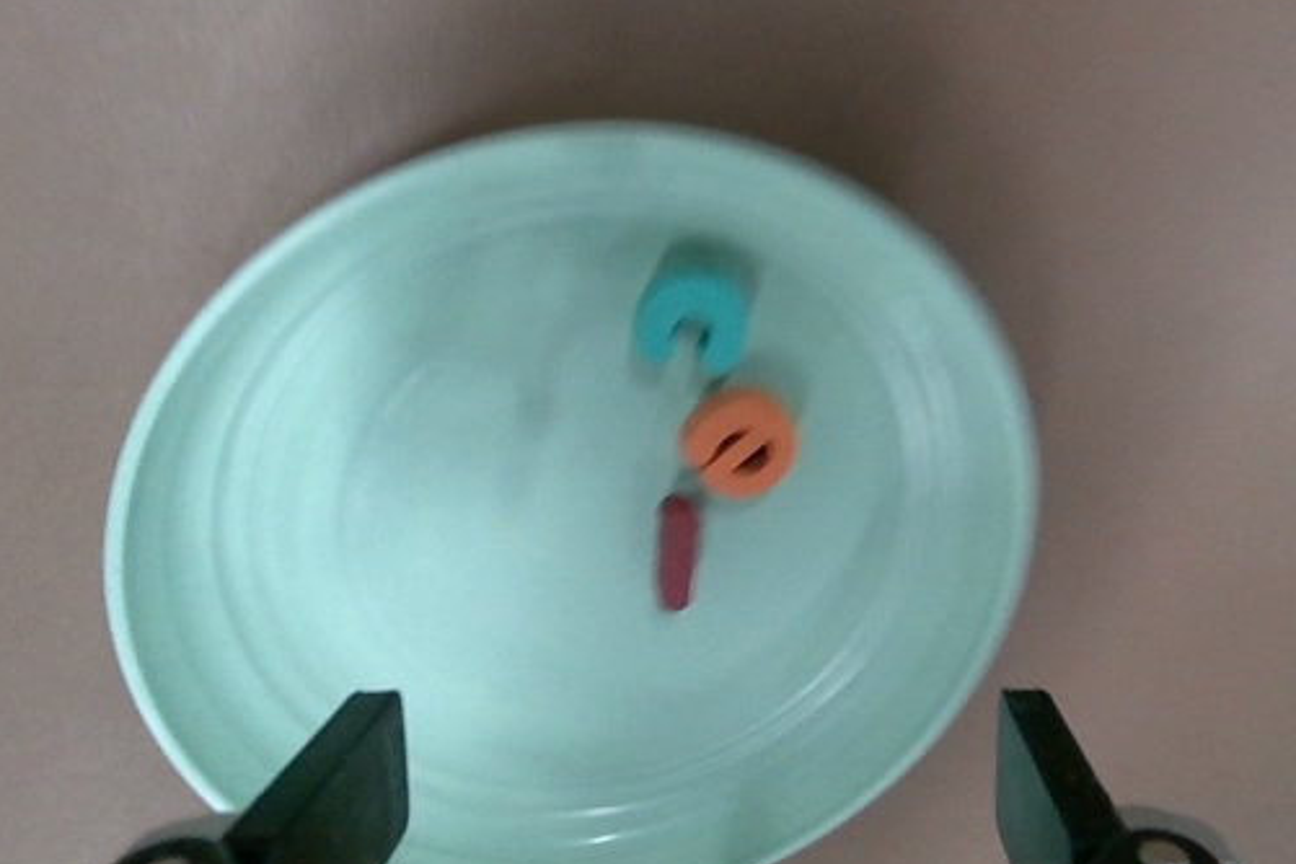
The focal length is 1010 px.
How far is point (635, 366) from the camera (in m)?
0.23
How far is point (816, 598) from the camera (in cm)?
25.9
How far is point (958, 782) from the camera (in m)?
0.30
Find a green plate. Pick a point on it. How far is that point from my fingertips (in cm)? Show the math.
Where the fingertips would meet: at (705, 711), depth: about 16.4 cm
Green plate: at (350, 477), depth: about 22.1 cm
Ahead = object depth - fingertip depth = 22.1 - 16.4 = 5.7 cm
Right of the fingertips: about -8.2 cm
Down from the fingertips: about -3.0 cm
Total distance = sqrt(ahead^2 + right^2 + down^2) = sqrt(5.7^2 + (-8.2)^2 + (-3.0)^2) = 10.4 cm
